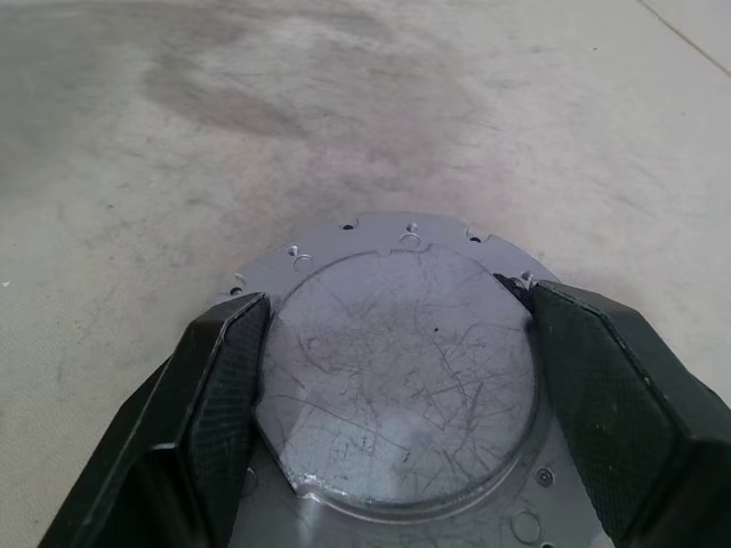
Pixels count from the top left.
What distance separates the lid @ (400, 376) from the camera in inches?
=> Roughly 3.5 in from the viewpoint.
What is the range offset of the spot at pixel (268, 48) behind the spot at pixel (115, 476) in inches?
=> The spot at pixel (268, 48) sits 5.7 in further back.
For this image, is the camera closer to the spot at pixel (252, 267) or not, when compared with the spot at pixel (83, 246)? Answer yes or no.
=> yes
